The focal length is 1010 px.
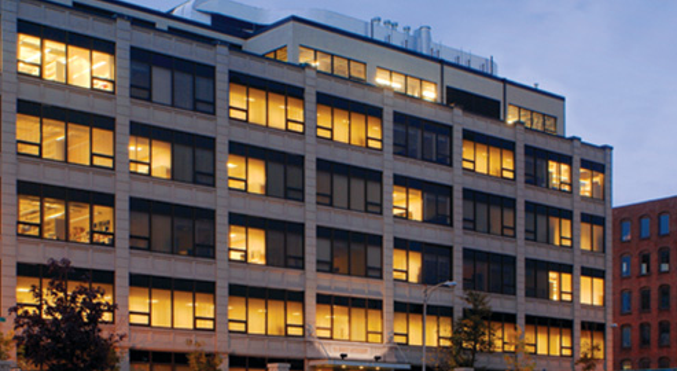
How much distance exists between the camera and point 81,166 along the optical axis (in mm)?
50041

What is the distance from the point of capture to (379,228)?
63481mm

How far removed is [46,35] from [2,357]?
55.4 ft

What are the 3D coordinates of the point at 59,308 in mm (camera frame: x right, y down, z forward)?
(-11252, 4975, 39827)

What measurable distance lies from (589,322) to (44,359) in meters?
48.7

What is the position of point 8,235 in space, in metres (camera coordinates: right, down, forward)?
(-15.72, 2.39, 46.86)

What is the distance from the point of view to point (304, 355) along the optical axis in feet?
192

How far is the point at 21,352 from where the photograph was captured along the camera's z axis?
4191cm

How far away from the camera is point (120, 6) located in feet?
195

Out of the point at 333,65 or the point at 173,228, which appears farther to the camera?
the point at 333,65

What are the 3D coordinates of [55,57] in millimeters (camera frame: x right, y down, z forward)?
(-14239, -6499, 49799)

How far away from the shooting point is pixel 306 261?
194ft

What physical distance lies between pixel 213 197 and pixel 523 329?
87.5 ft

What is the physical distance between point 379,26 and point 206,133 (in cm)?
2723

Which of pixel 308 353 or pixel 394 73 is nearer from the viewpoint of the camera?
pixel 308 353

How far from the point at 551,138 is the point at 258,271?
29.0m

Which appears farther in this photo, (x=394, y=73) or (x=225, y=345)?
(x=394, y=73)

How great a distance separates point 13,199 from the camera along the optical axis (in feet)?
155

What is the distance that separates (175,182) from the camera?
177ft

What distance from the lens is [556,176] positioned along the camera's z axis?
250 ft

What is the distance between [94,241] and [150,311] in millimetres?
4903
